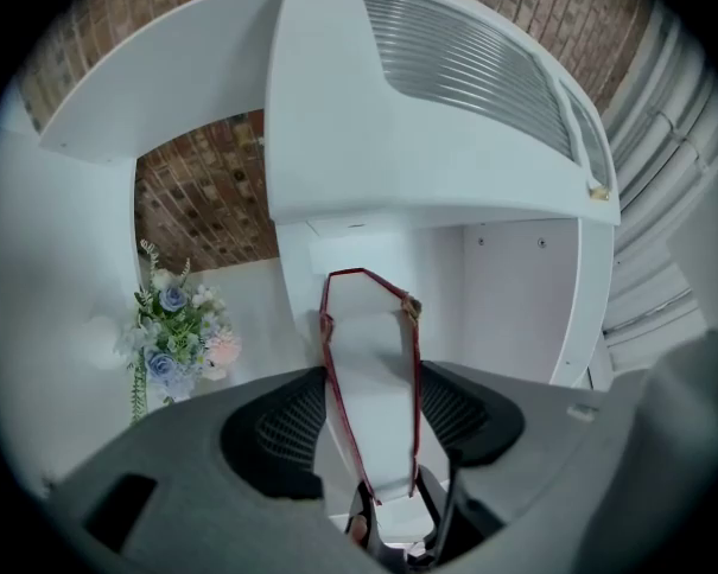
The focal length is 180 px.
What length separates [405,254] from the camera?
349mm

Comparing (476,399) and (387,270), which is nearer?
(476,399)

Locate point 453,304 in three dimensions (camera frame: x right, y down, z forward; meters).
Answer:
(0.222, 0.042, 0.389)

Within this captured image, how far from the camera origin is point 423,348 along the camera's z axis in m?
0.402

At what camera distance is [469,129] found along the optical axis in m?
0.068

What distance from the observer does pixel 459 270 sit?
374 millimetres

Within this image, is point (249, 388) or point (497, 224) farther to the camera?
point (497, 224)

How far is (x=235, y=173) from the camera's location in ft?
1.415

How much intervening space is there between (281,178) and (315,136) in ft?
0.074

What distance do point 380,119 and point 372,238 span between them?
0.270 metres

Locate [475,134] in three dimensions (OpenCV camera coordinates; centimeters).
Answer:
(6.4, -8.5, 6.9)

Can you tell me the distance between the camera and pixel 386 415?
97 mm

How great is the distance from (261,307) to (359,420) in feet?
2.597

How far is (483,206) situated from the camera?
8.7cm

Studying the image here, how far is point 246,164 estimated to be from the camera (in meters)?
0.418

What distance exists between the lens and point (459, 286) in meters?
0.382

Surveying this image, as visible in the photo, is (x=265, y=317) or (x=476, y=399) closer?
(x=476, y=399)

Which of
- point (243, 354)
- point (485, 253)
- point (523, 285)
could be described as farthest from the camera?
point (243, 354)

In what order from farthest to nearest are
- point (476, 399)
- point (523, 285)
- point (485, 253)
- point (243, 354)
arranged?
point (243, 354) → point (485, 253) → point (523, 285) → point (476, 399)

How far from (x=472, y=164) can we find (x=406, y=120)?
41mm

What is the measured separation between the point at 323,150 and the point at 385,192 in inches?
1.24

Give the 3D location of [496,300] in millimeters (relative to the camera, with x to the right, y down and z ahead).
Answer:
(266, 28, 295)
